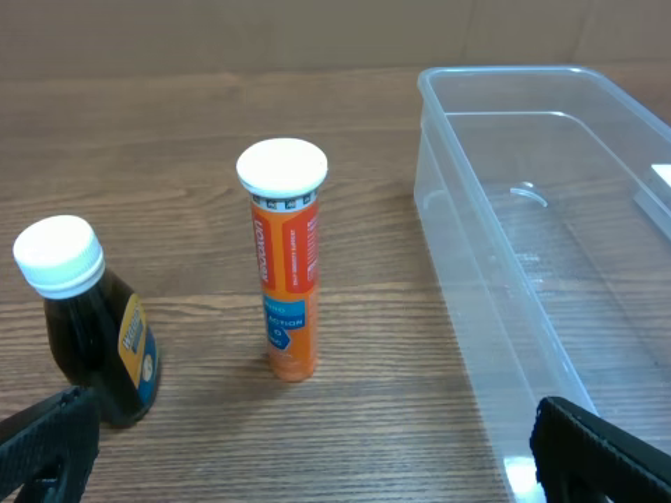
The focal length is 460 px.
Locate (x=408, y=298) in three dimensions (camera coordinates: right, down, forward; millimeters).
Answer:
(48, 31, 302)

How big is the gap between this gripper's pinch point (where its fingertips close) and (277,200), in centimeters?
8.5

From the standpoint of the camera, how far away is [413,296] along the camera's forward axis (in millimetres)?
303

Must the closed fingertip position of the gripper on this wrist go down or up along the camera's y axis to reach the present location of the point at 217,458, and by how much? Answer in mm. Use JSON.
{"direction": "down", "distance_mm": 69}

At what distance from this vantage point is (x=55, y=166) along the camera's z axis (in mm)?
402

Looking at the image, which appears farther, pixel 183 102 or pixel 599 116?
pixel 183 102

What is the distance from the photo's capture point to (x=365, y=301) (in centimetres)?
29.9

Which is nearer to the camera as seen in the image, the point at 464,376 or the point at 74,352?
the point at 74,352

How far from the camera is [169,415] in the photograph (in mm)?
236

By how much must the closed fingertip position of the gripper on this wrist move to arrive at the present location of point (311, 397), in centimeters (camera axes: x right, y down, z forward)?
(-0.8, 4.6, 15.3)

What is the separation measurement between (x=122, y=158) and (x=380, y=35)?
34.0 cm

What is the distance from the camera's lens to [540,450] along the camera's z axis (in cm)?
9.5

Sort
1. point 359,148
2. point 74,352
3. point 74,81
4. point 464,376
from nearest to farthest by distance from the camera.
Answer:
1. point 74,352
2. point 464,376
3. point 359,148
4. point 74,81

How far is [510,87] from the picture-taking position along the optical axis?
33.3cm

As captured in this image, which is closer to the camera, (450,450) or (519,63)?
(450,450)

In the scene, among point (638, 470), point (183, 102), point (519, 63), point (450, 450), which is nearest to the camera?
point (638, 470)

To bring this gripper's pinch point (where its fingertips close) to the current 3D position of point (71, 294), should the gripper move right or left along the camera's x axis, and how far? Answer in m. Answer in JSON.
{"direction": "left", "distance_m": 0.098}

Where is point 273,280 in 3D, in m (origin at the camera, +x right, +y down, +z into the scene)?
(-0.027, 0.012, 0.193)

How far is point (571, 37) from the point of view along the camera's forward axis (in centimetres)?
58.1

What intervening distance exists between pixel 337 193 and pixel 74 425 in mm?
313

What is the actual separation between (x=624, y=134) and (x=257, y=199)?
0.259 m

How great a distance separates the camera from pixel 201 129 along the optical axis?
1.496 feet

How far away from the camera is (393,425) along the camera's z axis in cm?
23.8

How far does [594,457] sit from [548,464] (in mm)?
17

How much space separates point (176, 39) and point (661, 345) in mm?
555

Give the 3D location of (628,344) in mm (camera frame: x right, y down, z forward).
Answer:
(177, 56, 280)

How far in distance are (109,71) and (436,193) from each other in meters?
0.459
